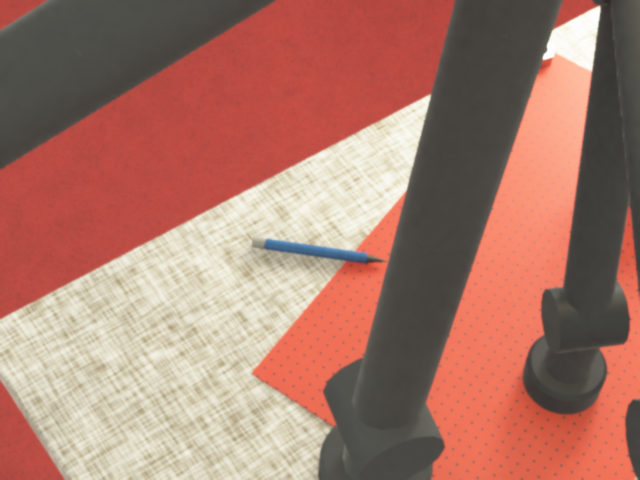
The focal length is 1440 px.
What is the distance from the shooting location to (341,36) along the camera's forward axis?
9.587ft

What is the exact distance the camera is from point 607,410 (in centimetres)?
138.4

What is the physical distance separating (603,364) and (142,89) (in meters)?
1.628

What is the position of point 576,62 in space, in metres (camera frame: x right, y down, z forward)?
(0.294, -0.203, 1.643)

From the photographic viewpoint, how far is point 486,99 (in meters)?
0.865

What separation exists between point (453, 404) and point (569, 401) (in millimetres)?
110

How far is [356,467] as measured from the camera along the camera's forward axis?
47.64 inches

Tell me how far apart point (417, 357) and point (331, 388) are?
0.153m

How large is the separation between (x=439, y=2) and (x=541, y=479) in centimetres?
179.9

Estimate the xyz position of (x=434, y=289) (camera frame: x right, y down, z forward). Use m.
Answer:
(0.082, 0.035, 1.028)

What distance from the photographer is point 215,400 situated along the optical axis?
1.375 meters

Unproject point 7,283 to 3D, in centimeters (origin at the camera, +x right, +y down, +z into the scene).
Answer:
(-55.5, 7.7, 255.0)

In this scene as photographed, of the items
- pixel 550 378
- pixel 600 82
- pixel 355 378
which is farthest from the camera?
pixel 550 378

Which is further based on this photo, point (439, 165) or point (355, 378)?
point (355, 378)

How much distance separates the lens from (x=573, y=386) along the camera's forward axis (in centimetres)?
135.8

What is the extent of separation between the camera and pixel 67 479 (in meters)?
1.336

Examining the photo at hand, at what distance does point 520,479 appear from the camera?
1.339m

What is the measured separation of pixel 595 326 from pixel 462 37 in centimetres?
50.2

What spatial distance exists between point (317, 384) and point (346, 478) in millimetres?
123

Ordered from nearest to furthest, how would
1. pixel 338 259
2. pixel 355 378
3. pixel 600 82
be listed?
pixel 600 82, pixel 355 378, pixel 338 259

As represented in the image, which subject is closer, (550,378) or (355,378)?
(355,378)

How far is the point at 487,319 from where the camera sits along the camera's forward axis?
4.717ft
